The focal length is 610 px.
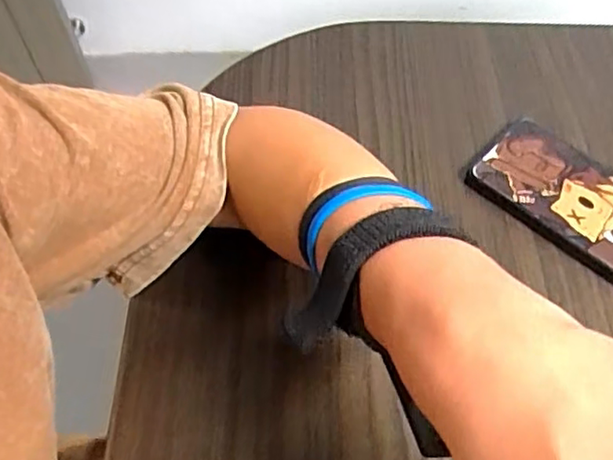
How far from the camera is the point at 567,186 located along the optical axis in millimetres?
423

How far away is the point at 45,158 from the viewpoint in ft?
0.902

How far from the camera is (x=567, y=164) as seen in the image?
432mm

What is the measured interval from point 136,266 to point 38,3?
1.125m

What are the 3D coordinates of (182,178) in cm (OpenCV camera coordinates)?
(-6.3, -2.6, 31.6)

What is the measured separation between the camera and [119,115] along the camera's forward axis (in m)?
0.305

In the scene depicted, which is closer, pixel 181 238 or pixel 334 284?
pixel 334 284

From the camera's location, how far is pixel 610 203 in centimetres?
41.5

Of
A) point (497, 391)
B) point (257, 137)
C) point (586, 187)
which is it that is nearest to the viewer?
point (497, 391)

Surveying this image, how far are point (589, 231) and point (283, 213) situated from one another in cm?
23.3

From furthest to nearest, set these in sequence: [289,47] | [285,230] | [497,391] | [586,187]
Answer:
[289,47]
[586,187]
[285,230]
[497,391]

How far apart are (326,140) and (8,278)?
15.9cm

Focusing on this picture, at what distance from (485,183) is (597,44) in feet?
0.689

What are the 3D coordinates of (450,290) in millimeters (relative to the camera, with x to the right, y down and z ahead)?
(46, 19, 193)

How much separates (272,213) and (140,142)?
0.074 meters

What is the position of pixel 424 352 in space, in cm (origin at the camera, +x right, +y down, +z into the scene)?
(3.5, 3.7, 18.2)

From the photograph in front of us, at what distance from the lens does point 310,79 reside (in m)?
0.539

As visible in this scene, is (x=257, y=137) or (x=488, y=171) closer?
(x=257, y=137)

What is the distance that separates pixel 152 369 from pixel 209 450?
60 mm

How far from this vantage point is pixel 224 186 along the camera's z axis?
1.101 ft

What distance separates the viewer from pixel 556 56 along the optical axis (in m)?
0.536

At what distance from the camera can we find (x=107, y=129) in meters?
0.296
